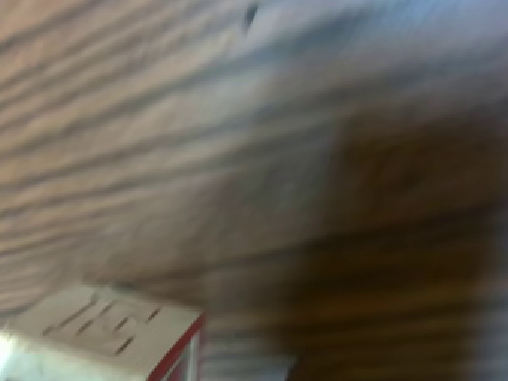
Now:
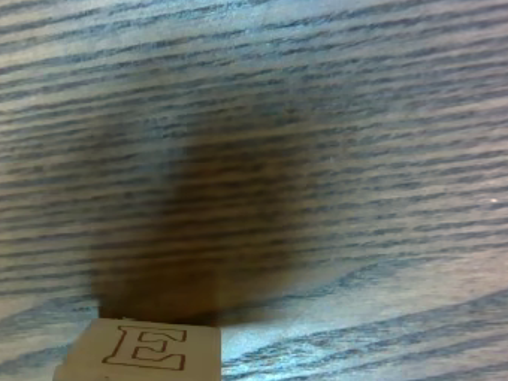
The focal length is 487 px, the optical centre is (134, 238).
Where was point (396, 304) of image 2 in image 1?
out of view
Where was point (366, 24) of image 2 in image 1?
out of view
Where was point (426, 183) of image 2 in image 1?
out of view
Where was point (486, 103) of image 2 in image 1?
out of view
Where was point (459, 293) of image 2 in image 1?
out of view
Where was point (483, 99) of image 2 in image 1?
out of view
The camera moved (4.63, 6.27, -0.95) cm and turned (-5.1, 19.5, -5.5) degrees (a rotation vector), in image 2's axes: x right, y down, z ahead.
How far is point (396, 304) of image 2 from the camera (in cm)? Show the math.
Match in image 1: out of view, so can't triangulate
Depth by eye ≈ 10.6 cm
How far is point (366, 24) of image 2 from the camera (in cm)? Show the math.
Match in image 1: out of view, so can't triangulate
Depth by eye ≈ 9.1 cm
